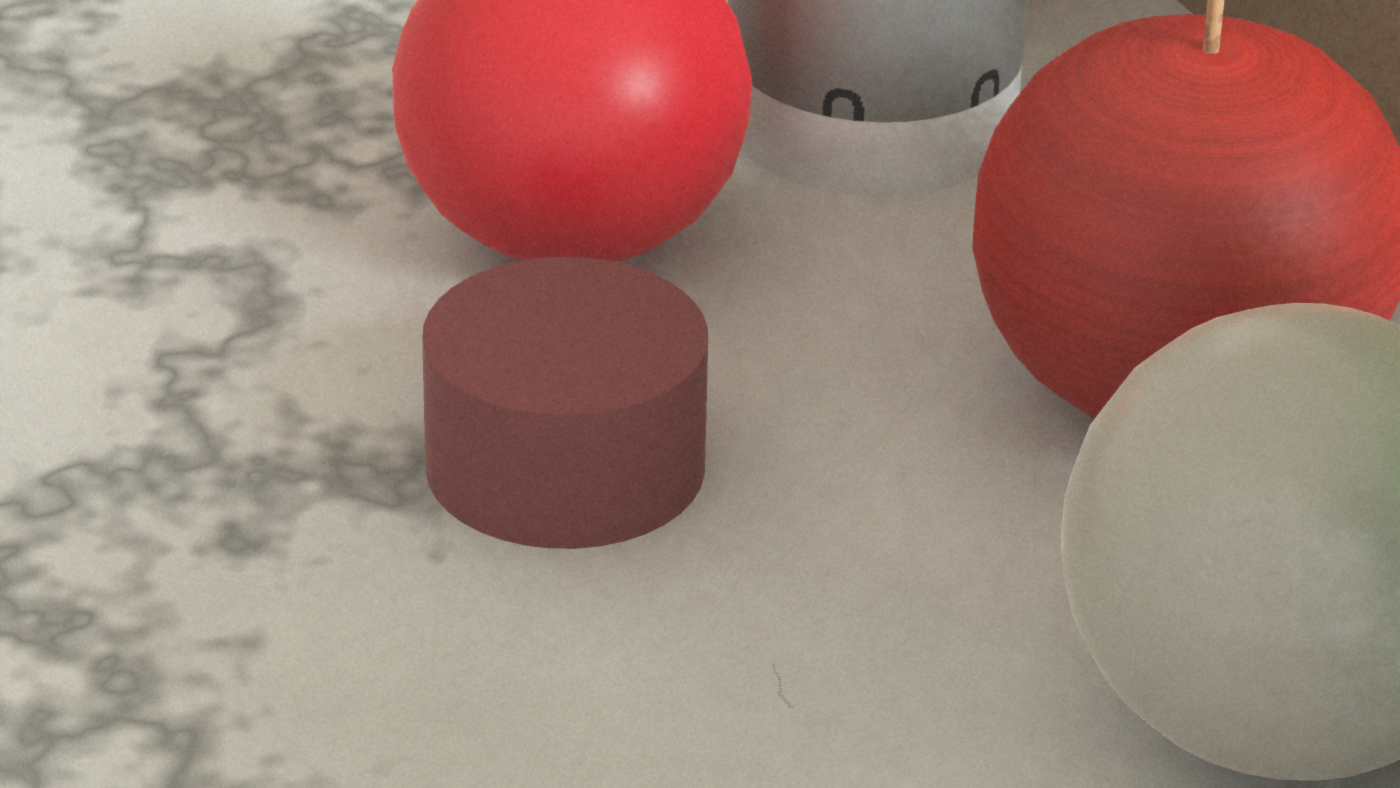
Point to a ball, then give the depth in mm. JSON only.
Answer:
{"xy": [1250, 541], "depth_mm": 522}

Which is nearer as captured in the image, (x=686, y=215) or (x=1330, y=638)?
(x=1330, y=638)

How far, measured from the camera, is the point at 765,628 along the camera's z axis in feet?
1.933

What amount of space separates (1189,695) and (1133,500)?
2.7 cm

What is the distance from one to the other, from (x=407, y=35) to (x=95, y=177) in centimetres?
7.2

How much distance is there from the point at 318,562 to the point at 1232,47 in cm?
16.1

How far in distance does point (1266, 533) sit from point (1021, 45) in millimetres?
193

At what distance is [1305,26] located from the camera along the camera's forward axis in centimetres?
71.3

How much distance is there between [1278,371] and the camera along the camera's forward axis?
531mm

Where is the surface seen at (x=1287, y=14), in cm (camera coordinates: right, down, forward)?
(10.7, -6.9, 71.8)

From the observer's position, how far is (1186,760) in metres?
0.566

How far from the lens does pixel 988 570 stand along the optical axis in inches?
23.71

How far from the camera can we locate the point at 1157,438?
53.3 cm

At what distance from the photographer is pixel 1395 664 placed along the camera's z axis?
52.5 centimetres

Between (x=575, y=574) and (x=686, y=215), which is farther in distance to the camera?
(x=686, y=215)

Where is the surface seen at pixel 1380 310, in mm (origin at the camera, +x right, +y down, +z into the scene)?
(105, -13, 609)

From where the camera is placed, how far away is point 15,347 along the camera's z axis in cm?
64.7
